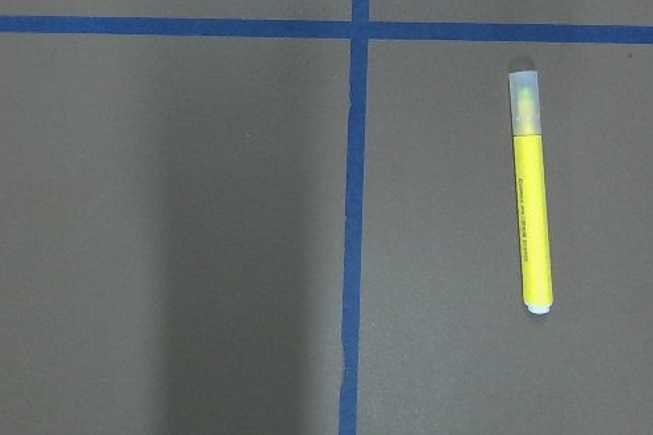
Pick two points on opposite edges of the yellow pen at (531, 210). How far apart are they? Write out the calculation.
Actual size ≈ 13.3 cm
Endpoints: (522, 72), (539, 313)
Size in pixels = sqrt((539 - 522)^2 + (313 - 72)^2) = 242 px
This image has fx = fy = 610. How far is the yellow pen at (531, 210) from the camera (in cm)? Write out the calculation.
Depth = focal length * actual size / size in pixels = 610 * 13.3 / 242 = 33.5 cm
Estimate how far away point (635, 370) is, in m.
0.347
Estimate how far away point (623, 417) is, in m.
0.347
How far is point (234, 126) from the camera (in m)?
0.358
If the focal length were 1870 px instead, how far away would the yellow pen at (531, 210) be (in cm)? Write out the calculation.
Depth = focal length * actual size / size in pixels = 1870 * 13.3 / 242 = 102.8 cm
